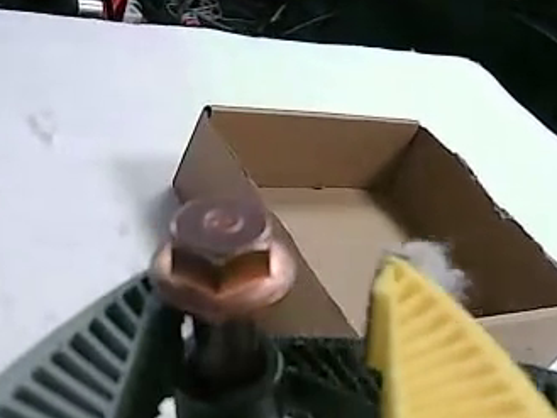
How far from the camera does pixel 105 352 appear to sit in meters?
0.102

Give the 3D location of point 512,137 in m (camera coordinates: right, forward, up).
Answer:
(0.177, 0.594, 0.054)

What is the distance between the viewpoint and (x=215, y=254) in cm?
10.8

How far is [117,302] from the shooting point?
0.113 m

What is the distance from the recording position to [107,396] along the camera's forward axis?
0.095 m

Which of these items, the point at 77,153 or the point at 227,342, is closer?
the point at 227,342

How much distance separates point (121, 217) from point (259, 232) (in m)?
0.215

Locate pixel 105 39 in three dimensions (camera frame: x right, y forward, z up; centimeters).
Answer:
(-9.7, 42.3, 9.5)

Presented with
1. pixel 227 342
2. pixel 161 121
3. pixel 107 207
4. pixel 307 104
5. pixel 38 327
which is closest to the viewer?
pixel 227 342

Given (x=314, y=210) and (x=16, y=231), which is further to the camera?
(x=314, y=210)

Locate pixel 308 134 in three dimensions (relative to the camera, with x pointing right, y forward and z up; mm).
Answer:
(15, 387, 38)

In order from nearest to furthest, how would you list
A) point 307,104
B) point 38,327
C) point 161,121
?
point 38,327 < point 161,121 < point 307,104

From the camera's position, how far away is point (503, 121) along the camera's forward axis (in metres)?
0.616

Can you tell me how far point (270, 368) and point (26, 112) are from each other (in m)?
0.253

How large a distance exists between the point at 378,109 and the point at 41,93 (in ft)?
0.813

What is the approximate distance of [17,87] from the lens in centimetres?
35.1

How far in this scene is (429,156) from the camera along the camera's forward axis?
1.393 ft

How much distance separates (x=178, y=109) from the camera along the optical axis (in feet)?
1.326

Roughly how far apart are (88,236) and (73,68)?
121 millimetres

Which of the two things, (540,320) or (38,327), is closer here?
(38,327)

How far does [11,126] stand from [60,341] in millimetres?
245

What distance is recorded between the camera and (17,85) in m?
0.351
